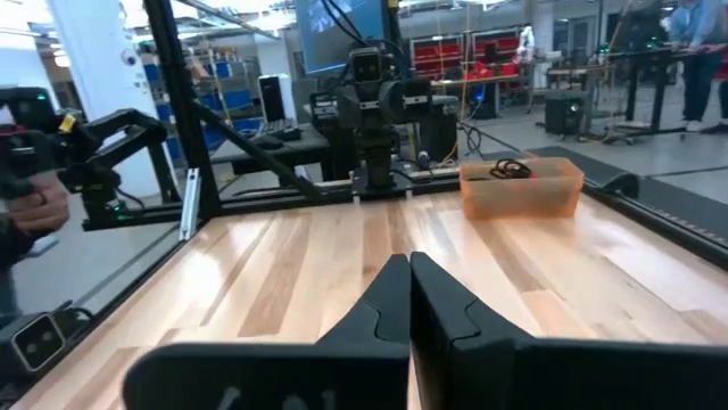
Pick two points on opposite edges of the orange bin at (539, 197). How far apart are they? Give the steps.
Real span ≈ 18.0 cm
Edges: (461, 188), (581, 186)
Span in pixels = √((581 − 461)² + (188 − 186)²) = 120 px
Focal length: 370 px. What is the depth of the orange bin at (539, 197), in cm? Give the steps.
Distance = focal length × real span / span in pixels = 370 × 18.0 / 120 = 55.5 cm
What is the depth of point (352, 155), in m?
1.21
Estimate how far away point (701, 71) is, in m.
3.68
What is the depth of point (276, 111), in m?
1.93
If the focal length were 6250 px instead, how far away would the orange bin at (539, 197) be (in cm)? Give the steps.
Distance = focal length × real span / span in pixels = 6250 × 18.0 / 120 = 937.5 cm
